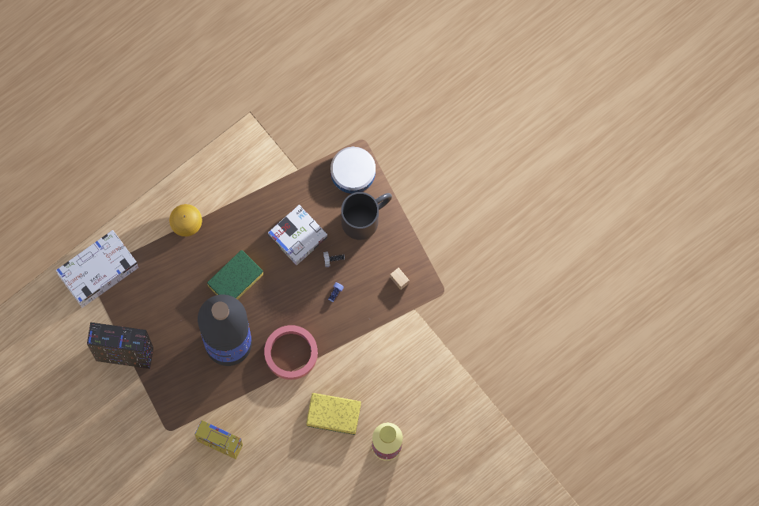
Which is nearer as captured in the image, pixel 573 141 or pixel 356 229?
pixel 356 229

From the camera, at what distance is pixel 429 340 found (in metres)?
4.765

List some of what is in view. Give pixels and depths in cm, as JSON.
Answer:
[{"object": "block", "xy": [399, 278], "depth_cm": 476.2}, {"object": "sponge", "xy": [334, 413], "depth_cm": 470.7}]

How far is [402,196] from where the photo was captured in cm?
546.0

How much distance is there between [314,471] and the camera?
470.8 cm

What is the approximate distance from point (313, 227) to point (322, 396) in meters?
0.321

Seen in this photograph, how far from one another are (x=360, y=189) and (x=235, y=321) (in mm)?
441

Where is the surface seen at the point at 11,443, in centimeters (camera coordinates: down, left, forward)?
(35.2, 68.2, 471.3)

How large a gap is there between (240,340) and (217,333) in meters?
0.078

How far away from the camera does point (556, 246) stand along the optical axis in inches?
214.16

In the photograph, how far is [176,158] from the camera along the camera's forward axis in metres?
5.472

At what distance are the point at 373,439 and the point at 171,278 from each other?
0.506 m

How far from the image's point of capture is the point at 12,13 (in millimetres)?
5539

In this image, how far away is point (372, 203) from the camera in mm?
4759

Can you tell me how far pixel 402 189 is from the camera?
5463mm

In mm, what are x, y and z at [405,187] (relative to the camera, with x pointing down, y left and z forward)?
(-140, -57, 5464)
